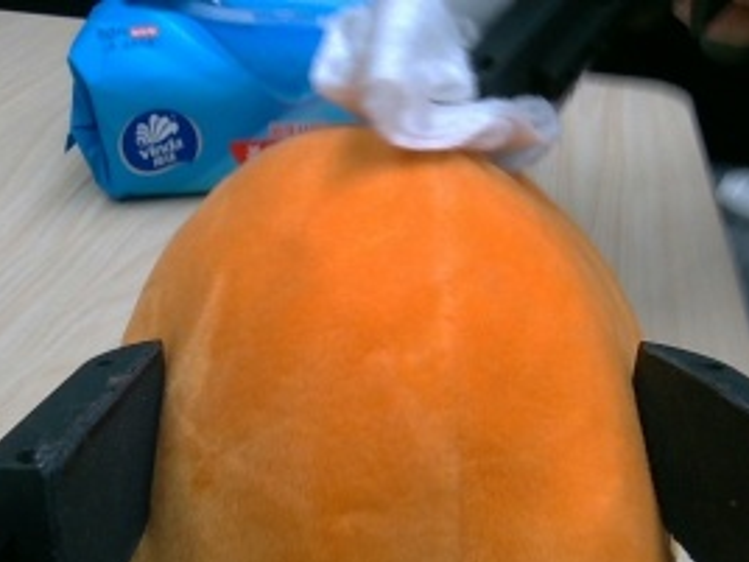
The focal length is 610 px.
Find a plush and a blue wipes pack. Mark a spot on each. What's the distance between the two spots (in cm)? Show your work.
Plush: at (403, 524), depth ≈ 7.0 cm
Blue wipes pack: at (194, 90), depth ≈ 26.2 cm
Difference across the image ≈ 14.7 cm
Depth difference = 26.2 − 7.0 = 19.2 cm
Straight-line distance = √(difference across the image² + depth difference²) = √(14.7² + 19.2²) = 24.2 cm
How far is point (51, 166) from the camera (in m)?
0.319
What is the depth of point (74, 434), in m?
0.067
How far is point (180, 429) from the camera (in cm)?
8.3
